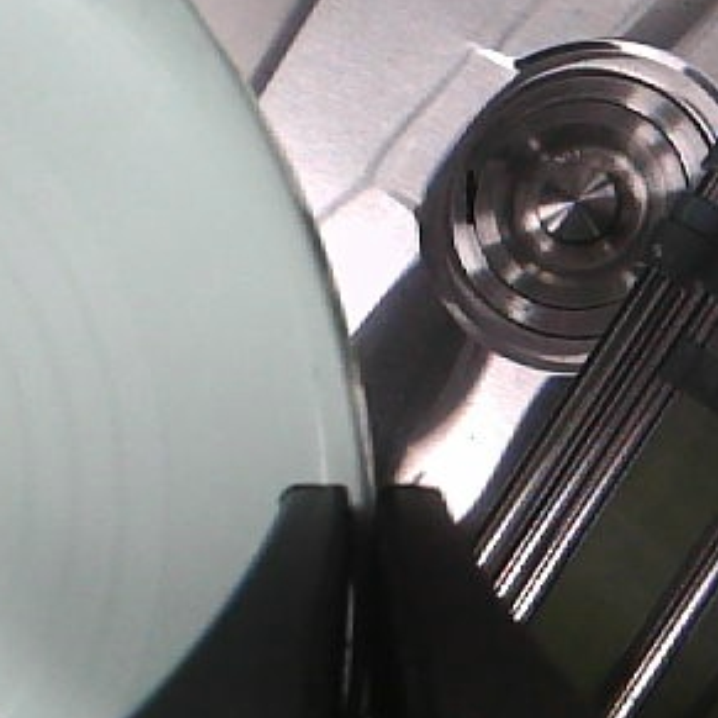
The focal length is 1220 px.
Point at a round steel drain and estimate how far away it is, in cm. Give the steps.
Position in the image: (546, 203)
Opposite edges: (470, 333), (648, 48)
Apparent span = √((648 − 470)² + (333 − 48)²) = 336 px
Physical span ≈ 13.3 cm
Distance from the camera = focal length × physical span ÷ apparent span = 1220 × 13.3 ÷ 336 = 48.3 cm
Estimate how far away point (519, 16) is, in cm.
51.2
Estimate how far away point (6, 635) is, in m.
0.15
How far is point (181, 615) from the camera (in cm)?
14.0
